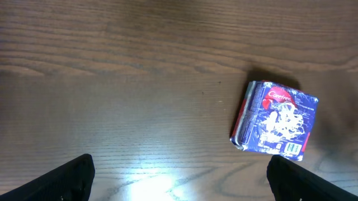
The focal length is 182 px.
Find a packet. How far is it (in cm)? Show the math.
Location: (275, 124)
Endpoints: (240, 110), (310, 133)
Size in the image = √((310 − 240)² + (133 − 110)²) = 74 px
True size ≈ 12.5 cm
Depth = focal length × true size / size in the image = 182 × 12.5 / 74 = 30.7 cm
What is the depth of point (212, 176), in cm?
34.8
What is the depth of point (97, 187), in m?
0.30
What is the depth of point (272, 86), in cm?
29.2
